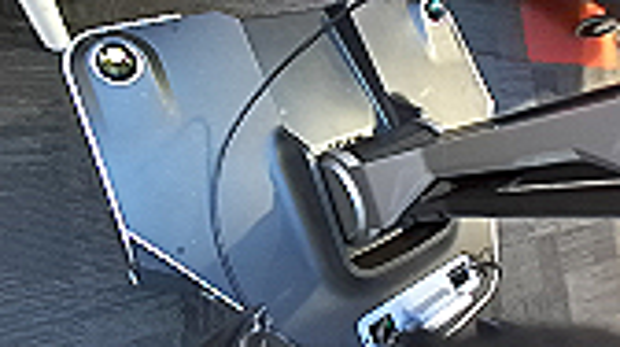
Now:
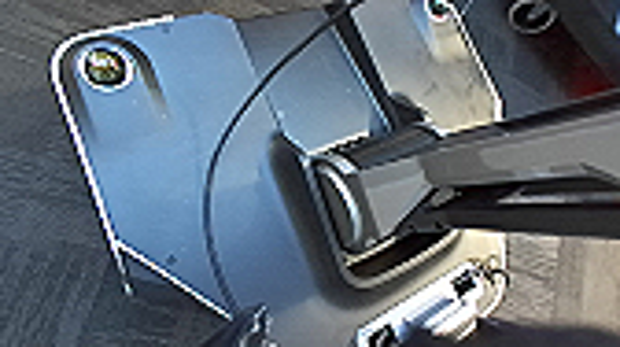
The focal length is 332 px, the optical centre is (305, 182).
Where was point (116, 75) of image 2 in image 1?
moved
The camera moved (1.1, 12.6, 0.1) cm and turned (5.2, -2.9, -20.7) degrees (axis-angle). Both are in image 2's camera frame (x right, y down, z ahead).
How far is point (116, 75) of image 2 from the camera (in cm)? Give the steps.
In image 1: it moved, so can't triangulate
Depth by eye ~ 38.0 cm
